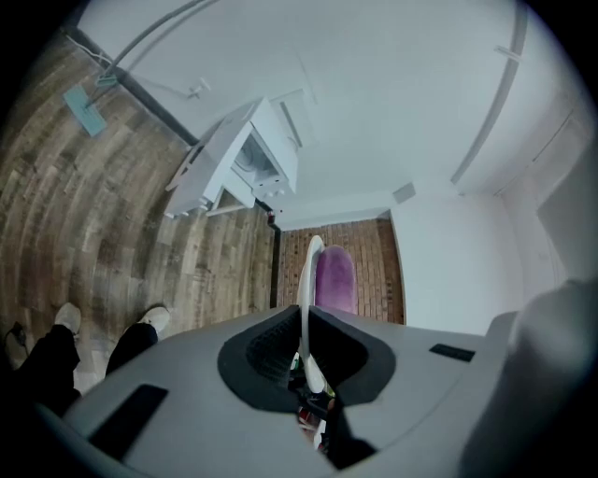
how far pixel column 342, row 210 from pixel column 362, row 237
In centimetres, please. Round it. That's roughly 38 cm.
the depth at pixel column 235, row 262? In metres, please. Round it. Close to 1.18 m.
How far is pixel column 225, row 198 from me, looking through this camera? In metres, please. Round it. I'd say 1.08 m.
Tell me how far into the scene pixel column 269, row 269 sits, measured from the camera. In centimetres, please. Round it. Maybe 167 cm.
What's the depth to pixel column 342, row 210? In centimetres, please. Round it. Looks like 141 cm.
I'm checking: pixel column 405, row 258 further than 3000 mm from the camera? Nope.
